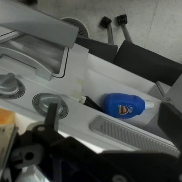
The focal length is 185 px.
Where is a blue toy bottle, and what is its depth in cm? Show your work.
Location: (123, 106)
Opposite edges: (101, 103), (144, 109)
Span in the image = sqrt((144 - 101)**2 + (109 - 103)**2) = 43 px
Actual span ~ 11.6 cm
Depth = focal length * actual span / span in the image = 185 * 11.6 / 43 = 49.9 cm
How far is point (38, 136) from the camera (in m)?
0.11
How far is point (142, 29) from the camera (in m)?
1.04
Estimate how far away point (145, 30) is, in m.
1.03
